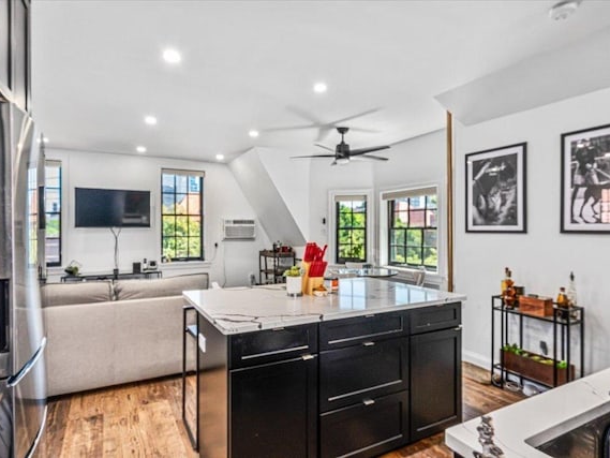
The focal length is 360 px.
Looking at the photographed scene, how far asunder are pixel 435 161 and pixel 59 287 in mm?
4765

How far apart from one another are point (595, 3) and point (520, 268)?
209 centimetres

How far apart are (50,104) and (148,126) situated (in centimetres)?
110

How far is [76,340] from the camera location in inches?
118

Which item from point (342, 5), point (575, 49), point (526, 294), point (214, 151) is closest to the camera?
point (342, 5)

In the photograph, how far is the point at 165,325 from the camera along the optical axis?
332cm

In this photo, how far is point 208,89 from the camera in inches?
137

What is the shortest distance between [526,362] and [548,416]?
8.26 ft

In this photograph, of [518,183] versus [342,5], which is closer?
[342,5]

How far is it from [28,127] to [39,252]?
665 mm

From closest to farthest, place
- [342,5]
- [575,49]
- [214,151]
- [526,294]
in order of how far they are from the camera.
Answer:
[342,5], [575,49], [526,294], [214,151]

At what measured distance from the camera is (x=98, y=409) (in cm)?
283

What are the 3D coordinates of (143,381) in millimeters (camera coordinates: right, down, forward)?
(-1507, 1415, 3345)

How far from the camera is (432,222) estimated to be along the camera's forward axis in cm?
541

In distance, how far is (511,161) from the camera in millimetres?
3425

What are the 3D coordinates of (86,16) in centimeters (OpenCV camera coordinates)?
(-137, -133, 224)

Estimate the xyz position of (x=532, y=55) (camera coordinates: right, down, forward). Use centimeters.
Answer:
(174, -133, 285)

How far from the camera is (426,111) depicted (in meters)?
4.25

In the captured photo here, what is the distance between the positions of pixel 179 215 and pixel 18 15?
5.38 meters

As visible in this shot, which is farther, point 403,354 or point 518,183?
point 518,183

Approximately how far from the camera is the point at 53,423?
259 cm

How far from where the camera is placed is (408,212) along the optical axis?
5832 mm

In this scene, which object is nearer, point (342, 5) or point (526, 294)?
point (342, 5)
